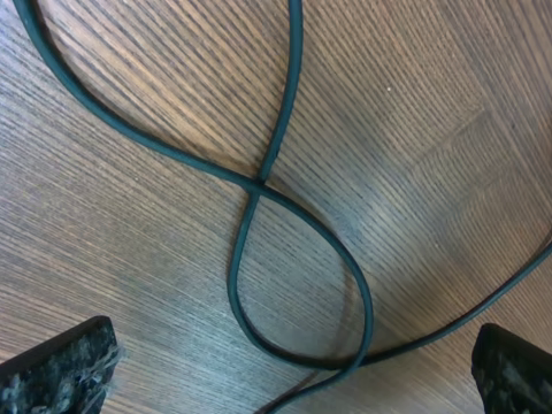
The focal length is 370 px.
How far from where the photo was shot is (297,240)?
0.543ft

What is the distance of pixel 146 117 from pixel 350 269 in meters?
0.113

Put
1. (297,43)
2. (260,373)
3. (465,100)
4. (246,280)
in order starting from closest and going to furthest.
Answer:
(297,43), (465,100), (246,280), (260,373)

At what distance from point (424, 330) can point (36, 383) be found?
20.4cm

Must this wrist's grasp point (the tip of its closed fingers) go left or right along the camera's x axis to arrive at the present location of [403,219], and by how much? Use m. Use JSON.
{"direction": "right", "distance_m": 0.054}

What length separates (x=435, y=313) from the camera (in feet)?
0.695

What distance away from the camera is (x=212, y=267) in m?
0.163

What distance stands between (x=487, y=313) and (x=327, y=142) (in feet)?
0.537

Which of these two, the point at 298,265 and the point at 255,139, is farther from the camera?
the point at 298,265

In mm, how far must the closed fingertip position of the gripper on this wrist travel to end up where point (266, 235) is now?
70

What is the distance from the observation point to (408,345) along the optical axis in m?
0.221

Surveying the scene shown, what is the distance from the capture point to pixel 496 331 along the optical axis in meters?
0.084

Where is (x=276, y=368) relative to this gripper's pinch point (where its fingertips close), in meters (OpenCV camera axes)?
(-0.005, 0.055, 0.111)

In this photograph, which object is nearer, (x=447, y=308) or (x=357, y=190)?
(x=357, y=190)

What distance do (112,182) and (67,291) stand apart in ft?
0.176

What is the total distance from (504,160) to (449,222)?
38 millimetres

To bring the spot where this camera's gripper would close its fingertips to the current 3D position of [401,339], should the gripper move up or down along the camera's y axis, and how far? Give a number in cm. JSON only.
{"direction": "down", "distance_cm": 4.5}

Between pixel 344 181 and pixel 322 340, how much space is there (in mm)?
97

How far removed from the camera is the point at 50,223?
140 mm

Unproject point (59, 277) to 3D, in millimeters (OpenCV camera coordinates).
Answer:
(-85, 28, 151)

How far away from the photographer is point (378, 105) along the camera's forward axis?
5.57 inches

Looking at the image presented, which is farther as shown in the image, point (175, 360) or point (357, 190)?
point (175, 360)

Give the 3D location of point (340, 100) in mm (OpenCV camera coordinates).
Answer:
(24, -40, 138)

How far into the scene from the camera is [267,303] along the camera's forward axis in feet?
0.592

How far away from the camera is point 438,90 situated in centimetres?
14.3

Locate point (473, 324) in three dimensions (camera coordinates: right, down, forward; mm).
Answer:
(124, 74, 226)

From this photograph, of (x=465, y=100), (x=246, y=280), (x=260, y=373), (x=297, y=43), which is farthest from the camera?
(x=260, y=373)
